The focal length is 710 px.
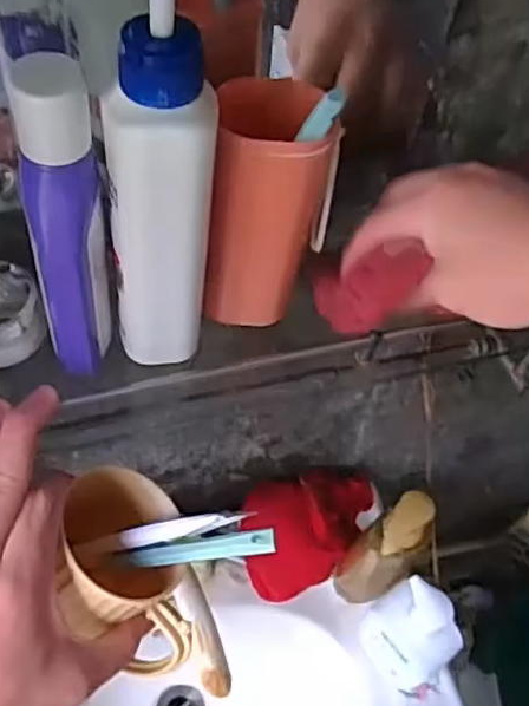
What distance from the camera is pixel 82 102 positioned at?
0.29m

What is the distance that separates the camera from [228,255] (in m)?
0.41

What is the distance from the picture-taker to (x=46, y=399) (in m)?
0.37

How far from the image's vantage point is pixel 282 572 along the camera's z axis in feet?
2.68

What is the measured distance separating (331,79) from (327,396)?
341mm

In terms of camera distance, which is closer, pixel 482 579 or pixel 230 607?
pixel 230 607

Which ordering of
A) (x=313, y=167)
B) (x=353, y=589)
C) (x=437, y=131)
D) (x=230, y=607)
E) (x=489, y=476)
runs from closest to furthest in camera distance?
(x=313, y=167) < (x=437, y=131) < (x=353, y=589) < (x=230, y=607) < (x=489, y=476)

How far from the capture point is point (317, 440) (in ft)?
2.70

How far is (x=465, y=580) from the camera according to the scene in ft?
5.35

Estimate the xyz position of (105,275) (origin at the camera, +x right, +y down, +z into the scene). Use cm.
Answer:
(-8.9, -4.3, 38.7)

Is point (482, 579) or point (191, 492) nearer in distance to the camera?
point (191, 492)

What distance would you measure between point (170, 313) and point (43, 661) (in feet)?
0.61

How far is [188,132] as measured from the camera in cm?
29.5

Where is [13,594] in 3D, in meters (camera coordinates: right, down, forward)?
(-0.119, 0.114, 0.328)

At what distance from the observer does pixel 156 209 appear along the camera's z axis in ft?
1.05

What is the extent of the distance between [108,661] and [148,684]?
56.1cm

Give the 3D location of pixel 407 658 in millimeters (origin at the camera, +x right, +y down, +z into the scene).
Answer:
(139, 298, 704)

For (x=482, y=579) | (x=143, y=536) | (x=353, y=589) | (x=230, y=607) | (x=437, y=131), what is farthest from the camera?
(x=482, y=579)

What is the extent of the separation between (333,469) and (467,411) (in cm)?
18.0

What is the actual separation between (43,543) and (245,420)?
391 mm

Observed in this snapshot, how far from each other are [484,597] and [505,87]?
1385 millimetres

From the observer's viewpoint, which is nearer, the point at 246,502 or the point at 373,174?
the point at 373,174

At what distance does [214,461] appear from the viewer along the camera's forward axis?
0.78 metres
